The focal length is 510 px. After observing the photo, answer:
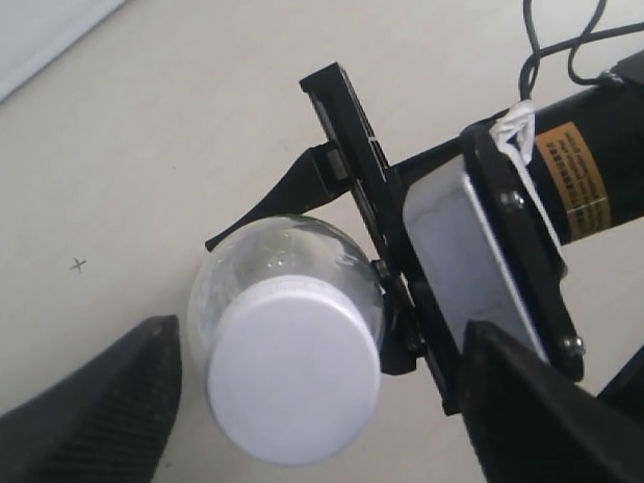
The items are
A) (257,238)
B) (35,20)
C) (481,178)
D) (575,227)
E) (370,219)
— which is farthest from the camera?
(35,20)

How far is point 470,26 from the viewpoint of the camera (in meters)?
0.357

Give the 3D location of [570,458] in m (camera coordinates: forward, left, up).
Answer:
(0.075, -0.035, -0.031)

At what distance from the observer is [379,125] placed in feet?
1.134

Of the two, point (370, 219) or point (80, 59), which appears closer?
point (370, 219)

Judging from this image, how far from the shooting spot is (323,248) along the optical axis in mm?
152

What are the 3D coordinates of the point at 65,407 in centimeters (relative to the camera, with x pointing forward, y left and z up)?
(7.9, 3.9, -2.5)

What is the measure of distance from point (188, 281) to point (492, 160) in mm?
230

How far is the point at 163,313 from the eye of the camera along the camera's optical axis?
0.318 meters

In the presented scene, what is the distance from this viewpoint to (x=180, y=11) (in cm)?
32.1

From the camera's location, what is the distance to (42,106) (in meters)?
0.306

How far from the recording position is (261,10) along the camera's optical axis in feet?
1.083

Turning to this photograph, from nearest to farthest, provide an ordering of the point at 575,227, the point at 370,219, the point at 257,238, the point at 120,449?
the point at 120,449
the point at 257,238
the point at 575,227
the point at 370,219

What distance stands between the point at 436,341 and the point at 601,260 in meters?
0.236

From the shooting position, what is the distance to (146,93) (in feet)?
1.039

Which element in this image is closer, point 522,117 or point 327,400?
point 327,400

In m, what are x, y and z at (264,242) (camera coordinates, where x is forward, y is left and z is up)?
(0.155, 0.017, 0.000)

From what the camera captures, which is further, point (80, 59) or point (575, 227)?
point (80, 59)

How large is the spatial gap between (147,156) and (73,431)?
267 mm

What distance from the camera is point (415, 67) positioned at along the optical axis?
1.148 ft

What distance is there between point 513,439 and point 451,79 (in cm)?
30.4

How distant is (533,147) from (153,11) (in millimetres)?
251

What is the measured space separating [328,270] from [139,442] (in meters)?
0.064
